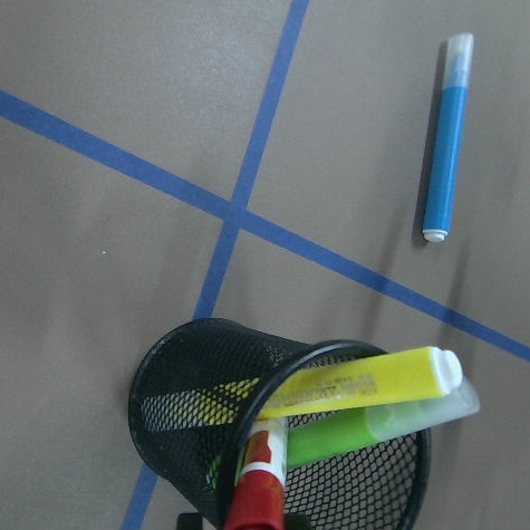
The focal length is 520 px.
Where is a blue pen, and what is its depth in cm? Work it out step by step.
Position in the image: (455, 82)
Edge pixels: (434, 241), (462, 34)
Apparent size = sqrt((462 - 434)**2 + (241 - 34)**2) = 209 px
Physical size ~ 13.7 cm
Distance = focal length * physical size / apparent size = 520 * 13.7 / 209 = 34.1 cm
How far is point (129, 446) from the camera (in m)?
0.24
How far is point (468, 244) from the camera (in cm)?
34.9
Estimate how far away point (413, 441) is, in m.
0.20
